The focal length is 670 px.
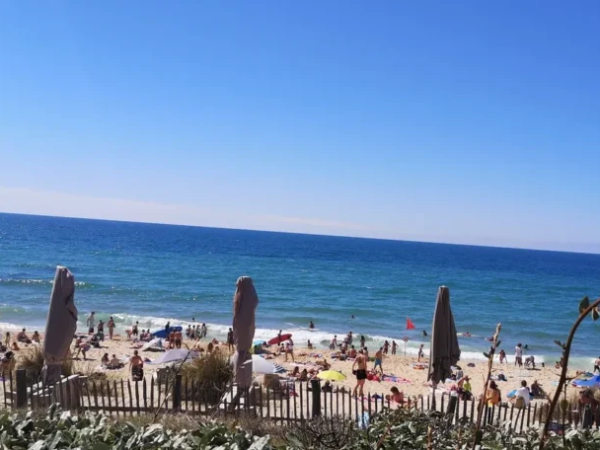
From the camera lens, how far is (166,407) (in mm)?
11711

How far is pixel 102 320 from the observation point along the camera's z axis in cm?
3844

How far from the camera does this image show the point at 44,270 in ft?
214

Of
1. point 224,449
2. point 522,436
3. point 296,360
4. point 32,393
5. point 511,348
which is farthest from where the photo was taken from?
point 511,348

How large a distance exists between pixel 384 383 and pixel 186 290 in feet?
120

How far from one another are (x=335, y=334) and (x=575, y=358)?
13.5 m

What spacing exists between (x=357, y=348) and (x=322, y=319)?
39.5 ft

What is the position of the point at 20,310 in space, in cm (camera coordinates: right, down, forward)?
(-1618, 502, 3990)

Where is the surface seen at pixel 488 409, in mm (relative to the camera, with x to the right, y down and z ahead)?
(2973, 2901, 10246)

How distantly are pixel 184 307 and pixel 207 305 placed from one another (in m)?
1.94

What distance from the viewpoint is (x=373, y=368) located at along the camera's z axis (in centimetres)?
2473

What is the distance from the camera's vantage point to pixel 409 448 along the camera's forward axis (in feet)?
12.1

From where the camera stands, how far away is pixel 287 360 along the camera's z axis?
26499mm

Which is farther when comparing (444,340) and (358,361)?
(358,361)

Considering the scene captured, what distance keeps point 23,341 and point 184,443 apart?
2665 centimetres

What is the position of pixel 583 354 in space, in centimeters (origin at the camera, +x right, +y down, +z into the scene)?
(1423, 653, 3248)

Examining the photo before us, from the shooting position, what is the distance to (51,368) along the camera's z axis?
12170 mm

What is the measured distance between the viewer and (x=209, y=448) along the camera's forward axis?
10.7ft

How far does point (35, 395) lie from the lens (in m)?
11.2

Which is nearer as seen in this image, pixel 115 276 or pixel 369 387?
pixel 369 387

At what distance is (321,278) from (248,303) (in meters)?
58.4

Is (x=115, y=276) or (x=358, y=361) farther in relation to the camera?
(x=115, y=276)

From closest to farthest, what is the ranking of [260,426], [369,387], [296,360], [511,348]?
1. [260,426]
2. [369,387]
3. [296,360]
4. [511,348]
